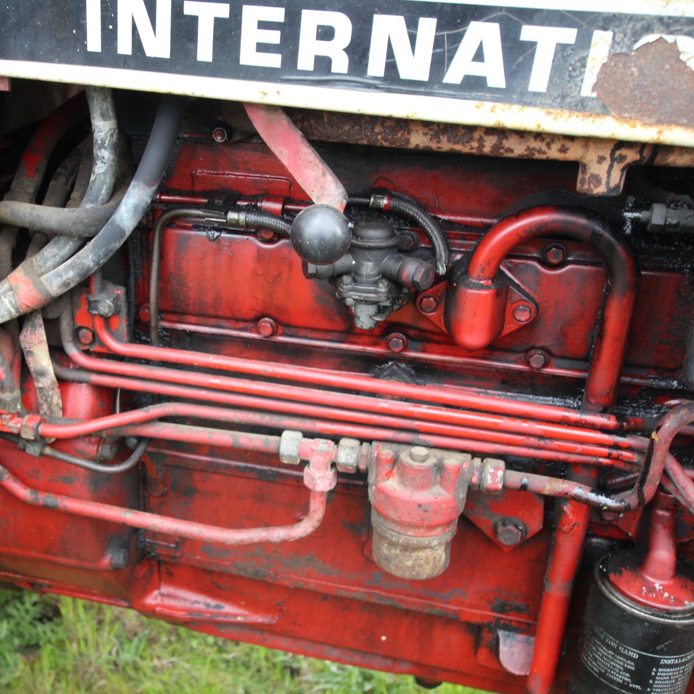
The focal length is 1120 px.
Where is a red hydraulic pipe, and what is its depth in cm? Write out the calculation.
Pixel: (385, 423)
Edges: (60, 372), (626, 460)
Span in the image = √((626 - 60)² + (460 - 372)²) = 573 px
Real span ≈ 49.0 cm
Depth = focal length · real span / span in the image = 1120 · 49.0 / 573 = 95.8 cm
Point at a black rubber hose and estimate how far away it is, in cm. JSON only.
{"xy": [96, 244], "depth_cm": 95.4}
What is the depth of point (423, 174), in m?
0.970
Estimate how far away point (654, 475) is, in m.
0.905
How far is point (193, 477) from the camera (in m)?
1.125
